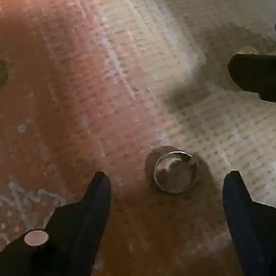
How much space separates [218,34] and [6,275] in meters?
0.14

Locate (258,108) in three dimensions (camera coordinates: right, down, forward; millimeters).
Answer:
(58, -14, 144)

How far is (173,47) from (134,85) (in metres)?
0.03

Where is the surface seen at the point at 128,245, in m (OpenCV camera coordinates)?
(-0.004, 0.046, 0.129)

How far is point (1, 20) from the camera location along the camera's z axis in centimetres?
14.7

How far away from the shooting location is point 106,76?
0.472ft

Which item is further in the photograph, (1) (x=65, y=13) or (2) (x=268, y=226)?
(1) (x=65, y=13)

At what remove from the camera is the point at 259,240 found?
77mm

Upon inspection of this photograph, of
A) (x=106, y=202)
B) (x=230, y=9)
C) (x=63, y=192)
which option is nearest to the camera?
(x=106, y=202)

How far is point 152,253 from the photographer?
0.13 meters

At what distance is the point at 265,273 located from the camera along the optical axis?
0.221 ft

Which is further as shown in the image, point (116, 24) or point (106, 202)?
point (116, 24)

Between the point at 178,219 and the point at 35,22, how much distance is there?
11.8 cm

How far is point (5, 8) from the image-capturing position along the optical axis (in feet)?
0.49

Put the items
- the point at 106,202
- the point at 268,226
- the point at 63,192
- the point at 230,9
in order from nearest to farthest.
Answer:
the point at 268,226, the point at 106,202, the point at 63,192, the point at 230,9

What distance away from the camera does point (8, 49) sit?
0.14 meters

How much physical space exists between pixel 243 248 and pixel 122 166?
6.5 centimetres

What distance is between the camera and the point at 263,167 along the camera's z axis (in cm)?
13.8

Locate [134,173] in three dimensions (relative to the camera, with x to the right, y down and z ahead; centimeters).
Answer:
(-0.2, 1.5, 13.5)

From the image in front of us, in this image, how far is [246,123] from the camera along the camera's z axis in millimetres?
142

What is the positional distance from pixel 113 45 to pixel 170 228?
9.0 cm

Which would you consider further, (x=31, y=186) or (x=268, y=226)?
(x=31, y=186)

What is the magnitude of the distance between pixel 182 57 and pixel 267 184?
2.88 inches
